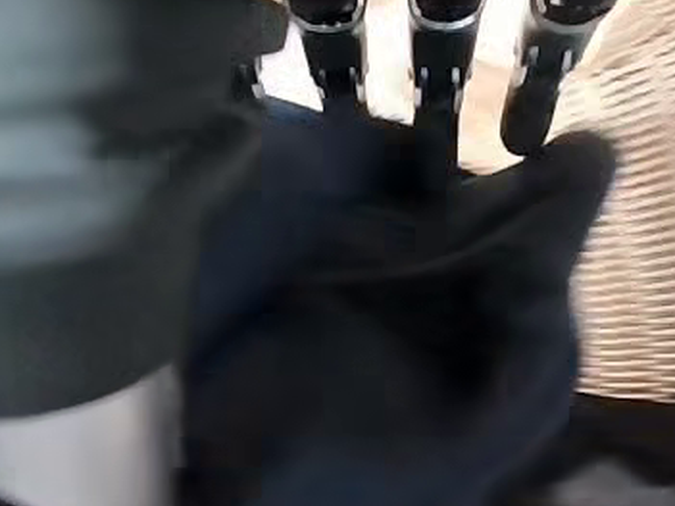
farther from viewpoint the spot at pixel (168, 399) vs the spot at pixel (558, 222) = The spot at pixel (558, 222).
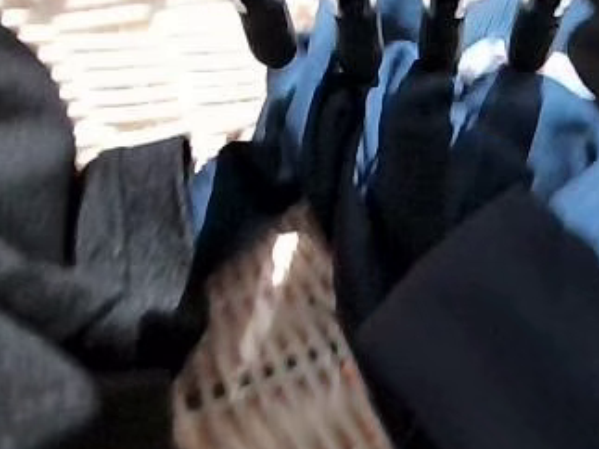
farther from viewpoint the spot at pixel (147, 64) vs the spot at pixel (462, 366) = The spot at pixel (147, 64).
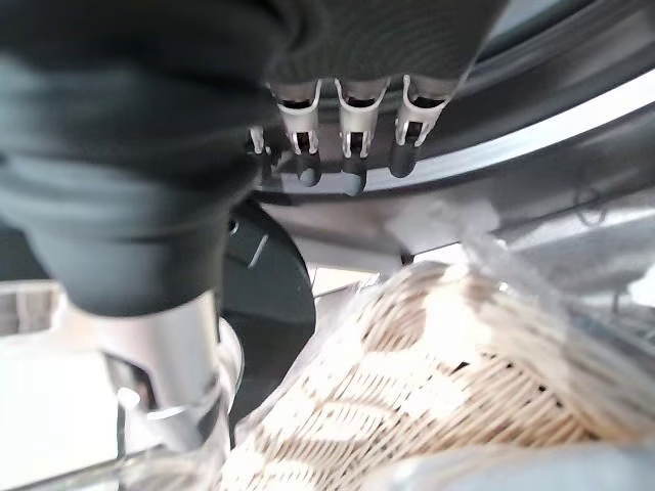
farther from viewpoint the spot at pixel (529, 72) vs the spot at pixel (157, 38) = The spot at pixel (529, 72).
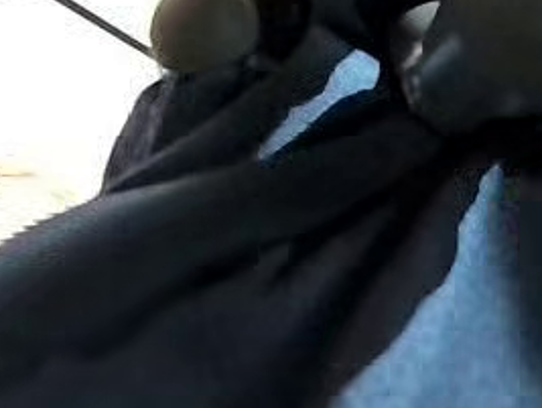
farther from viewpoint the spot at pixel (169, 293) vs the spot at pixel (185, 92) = The spot at pixel (185, 92).
